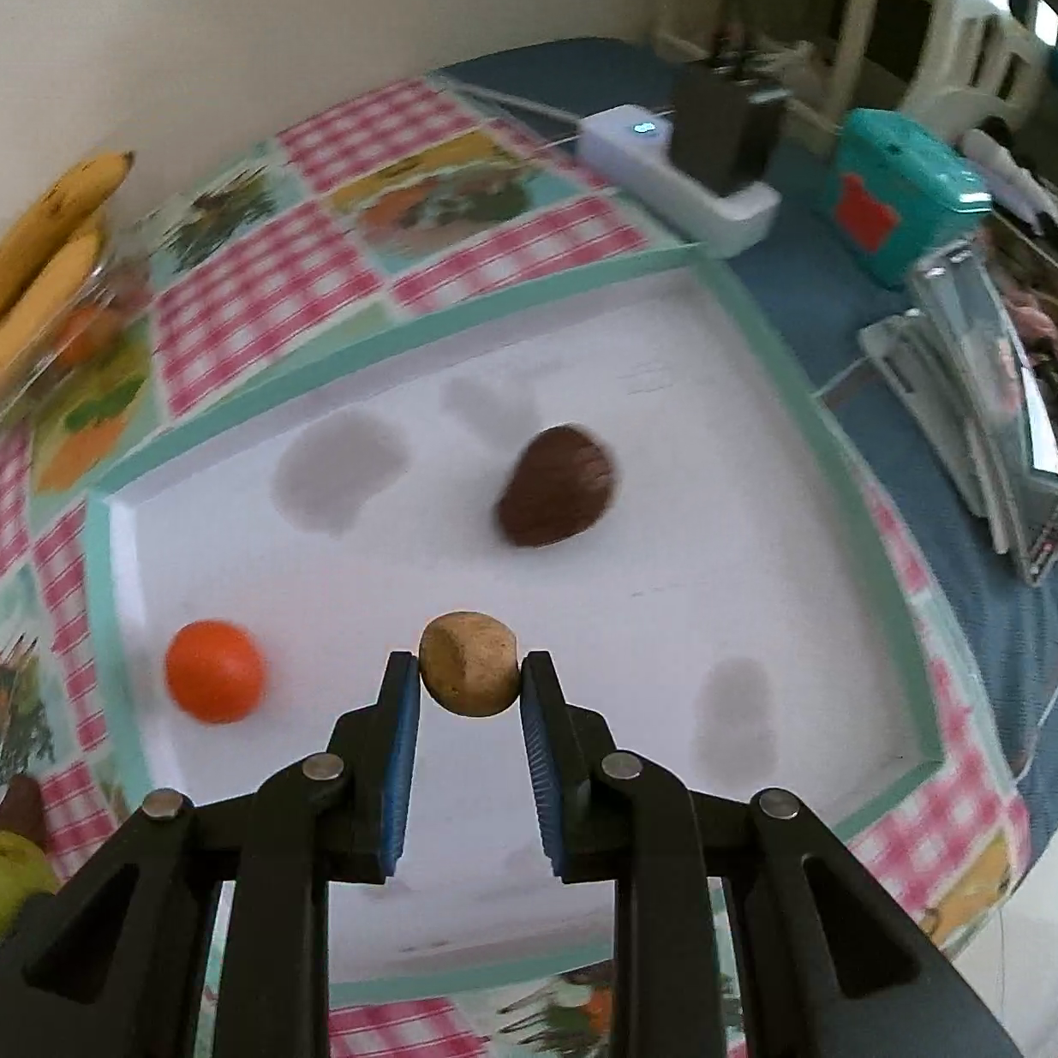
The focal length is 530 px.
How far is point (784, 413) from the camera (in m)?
0.178
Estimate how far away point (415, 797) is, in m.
0.172
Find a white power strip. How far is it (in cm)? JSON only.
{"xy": [625, 143], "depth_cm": 21.8}
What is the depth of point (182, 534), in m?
0.214
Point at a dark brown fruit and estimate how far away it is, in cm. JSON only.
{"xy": [563, 480], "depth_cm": 16.4}
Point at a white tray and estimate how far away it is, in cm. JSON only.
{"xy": [730, 615], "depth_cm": 17.2}
